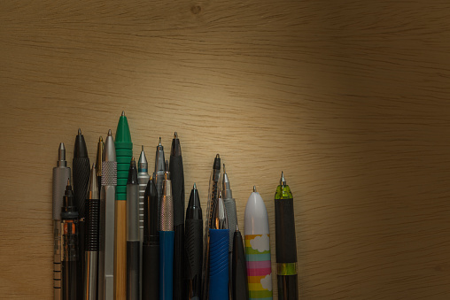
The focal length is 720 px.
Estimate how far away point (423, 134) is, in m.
0.439
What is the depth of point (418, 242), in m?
0.432
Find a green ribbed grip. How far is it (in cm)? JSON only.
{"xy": [122, 156], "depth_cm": 42.0}
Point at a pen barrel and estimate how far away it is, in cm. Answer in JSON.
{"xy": [285, 231], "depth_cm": 41.9}
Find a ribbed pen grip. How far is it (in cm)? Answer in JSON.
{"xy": [81, 182], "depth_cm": 41.6}
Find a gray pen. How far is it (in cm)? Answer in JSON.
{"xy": [229, 216], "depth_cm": 42.1}
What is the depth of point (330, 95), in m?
0.444
